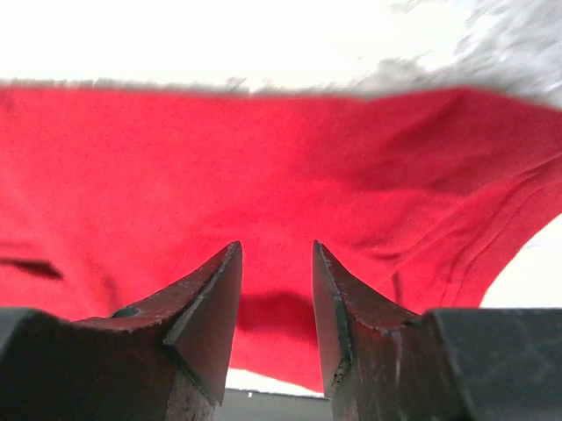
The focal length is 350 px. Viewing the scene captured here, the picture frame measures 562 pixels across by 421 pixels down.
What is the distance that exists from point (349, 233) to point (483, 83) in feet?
0.309

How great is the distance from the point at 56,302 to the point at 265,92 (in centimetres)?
22.0

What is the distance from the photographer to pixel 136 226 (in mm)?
204

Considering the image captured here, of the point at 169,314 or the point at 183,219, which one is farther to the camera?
the point at 183,219

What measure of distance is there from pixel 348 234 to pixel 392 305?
107 millimetres

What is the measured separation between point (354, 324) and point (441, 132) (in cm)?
11.6

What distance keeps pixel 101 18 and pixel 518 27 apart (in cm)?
17.0

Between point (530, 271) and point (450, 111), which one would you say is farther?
point (530, 271)

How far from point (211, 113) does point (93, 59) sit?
0.060 meters

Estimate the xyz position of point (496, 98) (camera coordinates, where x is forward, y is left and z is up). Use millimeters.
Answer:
(142, -87, 46)

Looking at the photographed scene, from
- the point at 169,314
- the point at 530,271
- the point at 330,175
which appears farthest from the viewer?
the point at 530,271

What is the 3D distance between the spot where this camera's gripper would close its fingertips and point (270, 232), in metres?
0.053

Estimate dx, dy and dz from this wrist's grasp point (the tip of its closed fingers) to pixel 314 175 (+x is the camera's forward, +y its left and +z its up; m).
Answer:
(0.027, -0.019, 0.035)

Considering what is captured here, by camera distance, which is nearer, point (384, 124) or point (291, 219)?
point (384, 124)

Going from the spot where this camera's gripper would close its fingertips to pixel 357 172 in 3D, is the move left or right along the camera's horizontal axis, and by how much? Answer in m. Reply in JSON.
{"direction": "right", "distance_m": 0.040}

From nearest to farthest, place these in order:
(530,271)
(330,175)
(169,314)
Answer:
1. (169,314)
2. (330,175)
3. (530,271)

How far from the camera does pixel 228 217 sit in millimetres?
196

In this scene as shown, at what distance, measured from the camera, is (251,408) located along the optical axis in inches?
13.65

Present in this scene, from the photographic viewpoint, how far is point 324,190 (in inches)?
7.13

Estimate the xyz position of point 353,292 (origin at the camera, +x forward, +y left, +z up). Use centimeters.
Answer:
(9.1, -1.7, -2.2)

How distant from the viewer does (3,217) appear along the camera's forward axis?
0.218 meters

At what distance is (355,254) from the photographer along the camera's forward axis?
196mm

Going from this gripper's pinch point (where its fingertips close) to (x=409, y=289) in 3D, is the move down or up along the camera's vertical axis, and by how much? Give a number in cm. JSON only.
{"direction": "down", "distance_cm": 3.2}

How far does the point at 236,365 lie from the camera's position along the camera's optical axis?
9.27 inches

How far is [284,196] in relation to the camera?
18.3 centimetres

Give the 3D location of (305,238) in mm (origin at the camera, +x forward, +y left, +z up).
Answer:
(199, -10, -17)

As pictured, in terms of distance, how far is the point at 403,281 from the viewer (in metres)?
0.211
